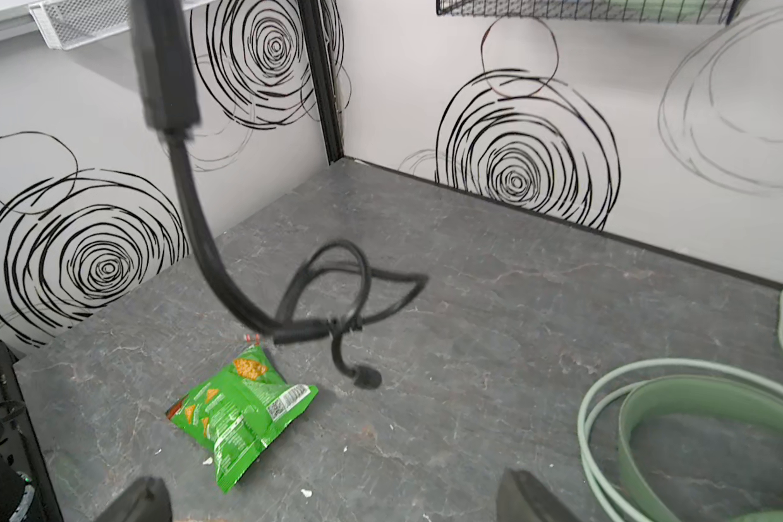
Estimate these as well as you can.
(1) Could you work out how far sideways the hand must move to line up with the green snack bag seen at (246, 412)?
(1) left by 8.4 cm
(2) right by 8.4 cm
Solution: 1
(2) What's the approach-axis offset to the green snack bag seen at (246, 412) from the fingertips?
(1) 25.7 cm
(2) 12.5 cm
Solution: 1
